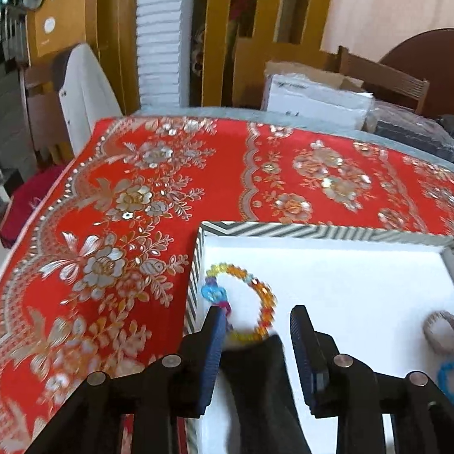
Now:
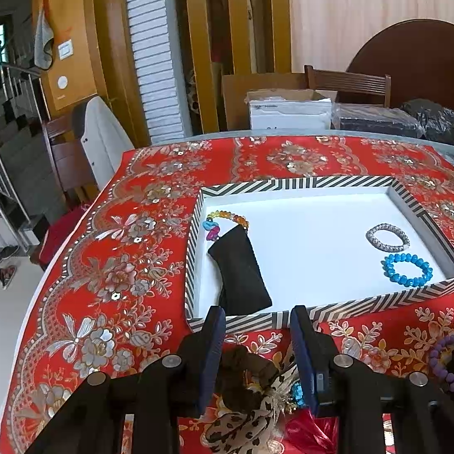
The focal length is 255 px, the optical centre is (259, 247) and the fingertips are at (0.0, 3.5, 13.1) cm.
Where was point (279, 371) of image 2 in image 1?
out of view
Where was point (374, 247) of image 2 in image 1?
[430, 346]
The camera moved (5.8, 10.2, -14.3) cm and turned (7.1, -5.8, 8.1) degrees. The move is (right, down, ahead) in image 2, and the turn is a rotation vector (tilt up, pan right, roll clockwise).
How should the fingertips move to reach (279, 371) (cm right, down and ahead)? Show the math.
Match in image 1: out of view, so can't triangulate
Depth by eye ≈ 19.9 cm
Right of the camera ≈ 1.7 cm
Down from the camera ≈ 10.6 cm
Offset = (right, down, depth) - fingertips = (1.7, 10.6, 19.9) - (0.0, 3.5, 13.1) = (1.7, 7.1, 6.8) cm
Between the fingers? no
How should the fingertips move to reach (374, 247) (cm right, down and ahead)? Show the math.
Match in image 1: (430, 346)
Lens distortion: too large to triangulate
Depth by eye ≈ 31.9 cm
Right of the camera ≈ 15.6 cm
Down from the camera ≈ -0.1 cm
Offset = (right, down, depth) - fingertips = (15.6, -0.1, 31.9) - (0.0, 3.5, 13.1) = (15.6, -3.6, 18.8) cm
Between the fingers? no
